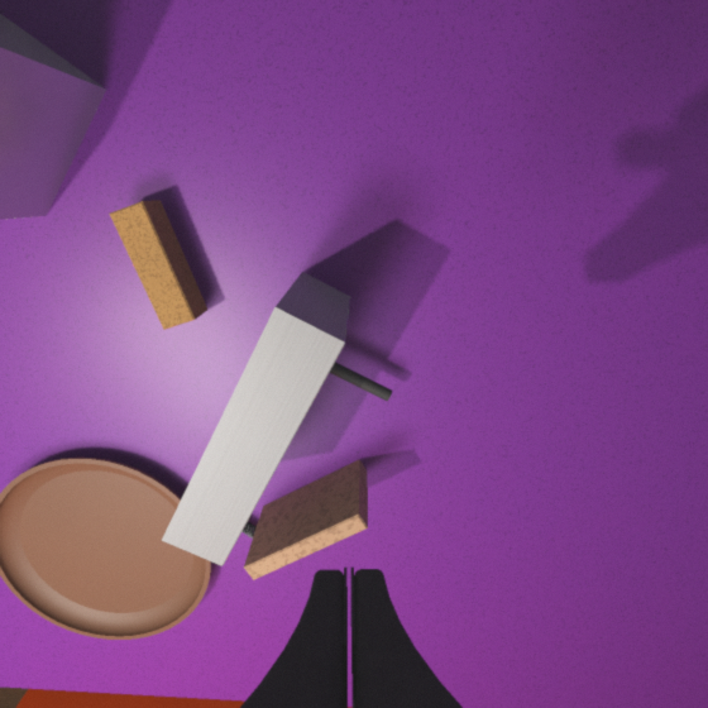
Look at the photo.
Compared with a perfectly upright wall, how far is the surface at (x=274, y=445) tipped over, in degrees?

90

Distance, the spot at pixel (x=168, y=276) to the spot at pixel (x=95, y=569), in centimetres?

21.6

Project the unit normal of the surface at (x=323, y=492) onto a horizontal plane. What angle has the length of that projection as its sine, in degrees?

90

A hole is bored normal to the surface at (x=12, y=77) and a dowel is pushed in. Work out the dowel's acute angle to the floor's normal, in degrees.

90

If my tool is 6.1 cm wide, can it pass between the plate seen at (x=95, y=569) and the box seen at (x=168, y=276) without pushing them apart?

Yes

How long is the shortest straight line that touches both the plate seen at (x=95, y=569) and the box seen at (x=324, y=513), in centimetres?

3.8

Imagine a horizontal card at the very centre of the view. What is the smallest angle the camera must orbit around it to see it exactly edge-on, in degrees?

71

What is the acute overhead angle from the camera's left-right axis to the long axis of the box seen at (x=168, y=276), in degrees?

72

